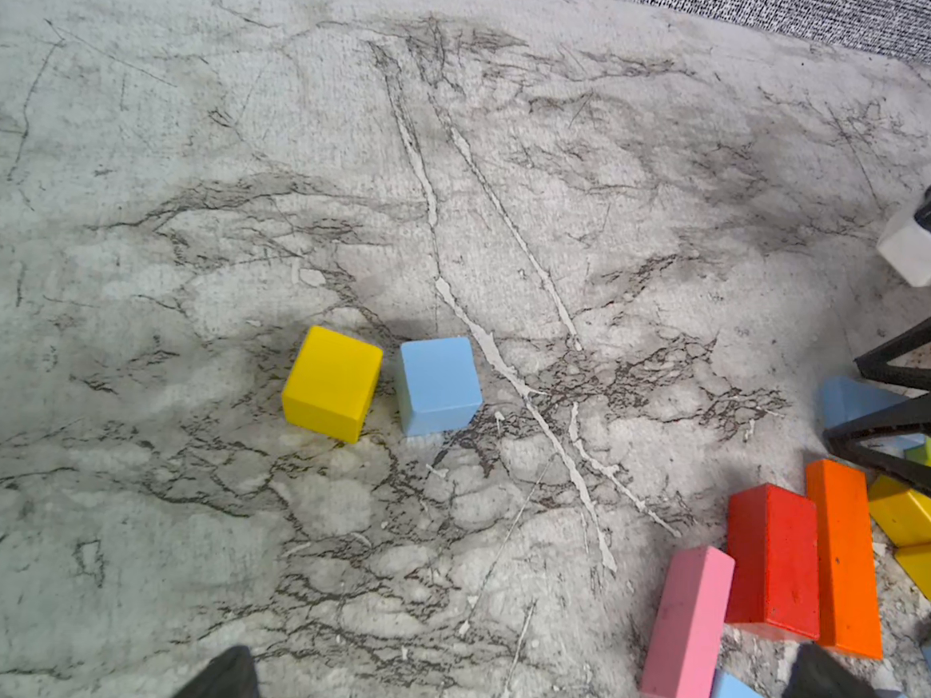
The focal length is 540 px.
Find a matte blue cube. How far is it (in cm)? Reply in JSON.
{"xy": [435, 375], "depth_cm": 21.5}
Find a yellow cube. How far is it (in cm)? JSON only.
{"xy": [333, 379], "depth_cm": 20.2}
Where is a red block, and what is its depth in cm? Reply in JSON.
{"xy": [770, 522], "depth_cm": 24.1}
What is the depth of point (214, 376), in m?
0.215
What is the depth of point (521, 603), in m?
0.221
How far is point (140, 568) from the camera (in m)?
0.184
